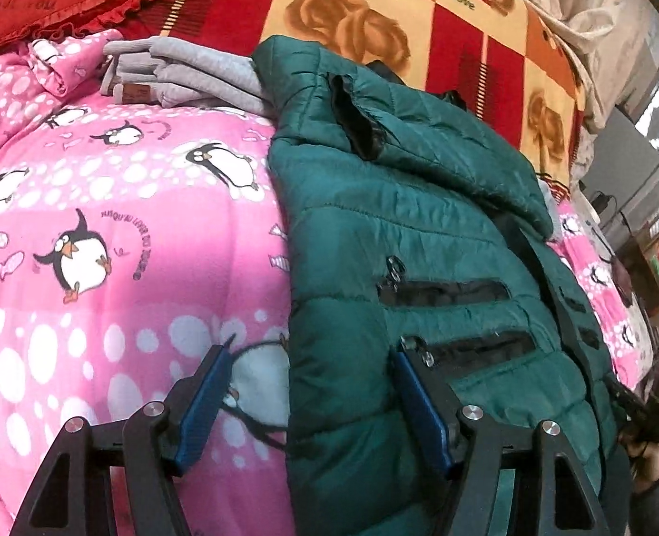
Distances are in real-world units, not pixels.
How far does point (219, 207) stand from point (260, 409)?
107 millimetres

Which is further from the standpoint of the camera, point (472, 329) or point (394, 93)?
point (394, 93)

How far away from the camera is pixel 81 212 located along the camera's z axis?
0.12 m

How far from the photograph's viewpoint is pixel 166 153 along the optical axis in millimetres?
177

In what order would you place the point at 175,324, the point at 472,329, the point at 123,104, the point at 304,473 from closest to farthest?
the point at 304,473 < the point at 175,324 < the point at 472,329 < the point at 123,104

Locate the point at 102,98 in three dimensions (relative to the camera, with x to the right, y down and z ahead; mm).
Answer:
(-272, -215, 233)

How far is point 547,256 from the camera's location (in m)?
0.31

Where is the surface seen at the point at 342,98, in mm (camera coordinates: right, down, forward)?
(13, -148, 226)

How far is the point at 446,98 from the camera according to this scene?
0.40 metres

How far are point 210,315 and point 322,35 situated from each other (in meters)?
0.42

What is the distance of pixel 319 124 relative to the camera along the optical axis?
222 millimetres

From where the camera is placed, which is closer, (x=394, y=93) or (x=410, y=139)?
(x=410, y=139)

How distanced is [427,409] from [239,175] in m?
0.17

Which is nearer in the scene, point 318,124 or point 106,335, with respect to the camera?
point 106,335

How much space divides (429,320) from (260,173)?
14.9 centimetres

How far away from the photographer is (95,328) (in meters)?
0.09

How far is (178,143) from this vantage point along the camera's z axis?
0.19m

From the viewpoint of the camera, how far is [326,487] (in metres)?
0.07

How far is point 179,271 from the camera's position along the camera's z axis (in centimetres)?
11.9

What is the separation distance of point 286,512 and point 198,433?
0.178 feet

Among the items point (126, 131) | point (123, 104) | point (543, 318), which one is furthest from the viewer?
point (123, 104)

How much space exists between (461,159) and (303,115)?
0.487ft

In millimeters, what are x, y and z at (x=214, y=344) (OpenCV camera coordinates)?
(-45, 30, 105)
